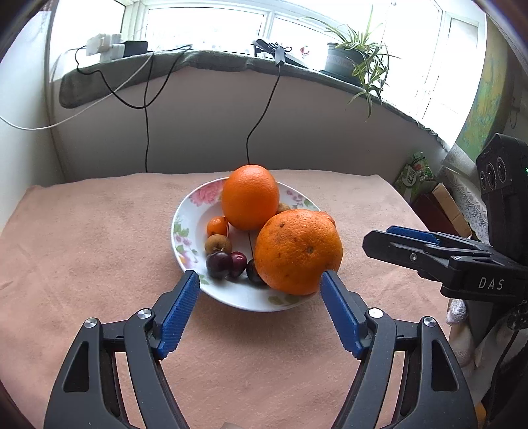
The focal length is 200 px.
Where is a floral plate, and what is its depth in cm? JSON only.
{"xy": [200, 206], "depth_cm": 22.9}
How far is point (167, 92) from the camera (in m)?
0.306
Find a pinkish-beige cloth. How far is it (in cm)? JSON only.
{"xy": [114, 245], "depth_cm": 18.8}
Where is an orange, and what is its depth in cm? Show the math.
Location: (297, 245)
Edges: (266, 282), (327, 219)
Size in the image = √((327 − 266)² + (282 − 219)²) = 88 px
Actual size ≈ 7.0 cm
Depth = focal length × actual size ÷ size in the image = 200 × 7.0 ÷ 88 = 15.9 cm
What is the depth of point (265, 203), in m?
0.207
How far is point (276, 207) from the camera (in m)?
0.224
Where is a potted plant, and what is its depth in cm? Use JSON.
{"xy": [360, 60], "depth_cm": 32.4}
